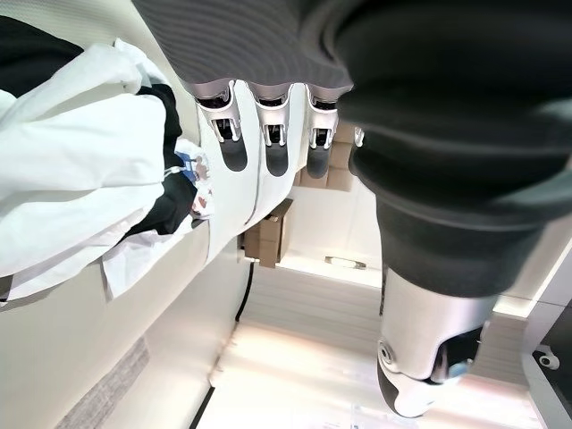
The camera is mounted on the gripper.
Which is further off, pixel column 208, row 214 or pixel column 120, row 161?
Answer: Pixel column 208, row 214
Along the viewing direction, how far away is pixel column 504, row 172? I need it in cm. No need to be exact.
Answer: Roughly 7 cm
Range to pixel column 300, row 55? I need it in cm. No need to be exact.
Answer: Roughly 6 cm
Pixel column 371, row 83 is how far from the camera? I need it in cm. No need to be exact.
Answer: Roughly 7 cm
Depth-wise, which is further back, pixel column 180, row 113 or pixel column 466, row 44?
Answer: Pixel column 180, row 113
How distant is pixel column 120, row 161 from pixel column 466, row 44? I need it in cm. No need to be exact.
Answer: Roughly 31 cm
